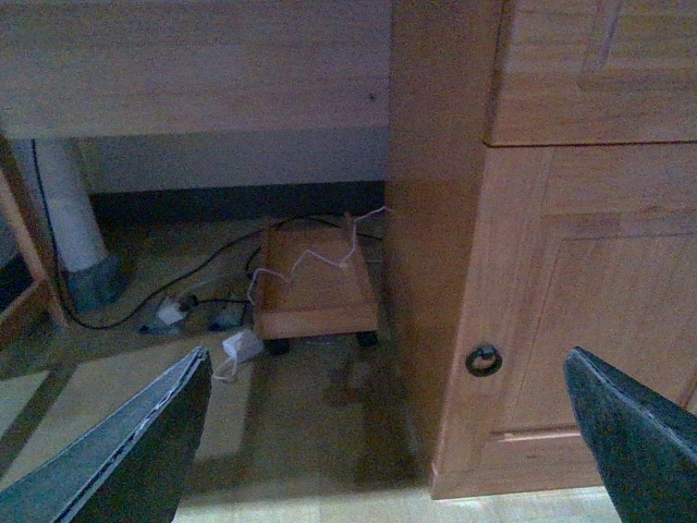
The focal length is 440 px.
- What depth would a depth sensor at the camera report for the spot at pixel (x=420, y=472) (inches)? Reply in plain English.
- The distance between the lens and the spot at pixel (x=420, y=472) is 26.6 inches.
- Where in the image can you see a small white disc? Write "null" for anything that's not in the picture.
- null
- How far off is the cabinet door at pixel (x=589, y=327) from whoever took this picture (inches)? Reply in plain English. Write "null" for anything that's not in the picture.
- In camera coordinates, the cabinet door at pixel (x=589, y=327) has a depth of 18.7 inches.
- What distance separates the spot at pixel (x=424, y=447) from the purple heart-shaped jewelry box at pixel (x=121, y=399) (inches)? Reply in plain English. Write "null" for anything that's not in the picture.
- null
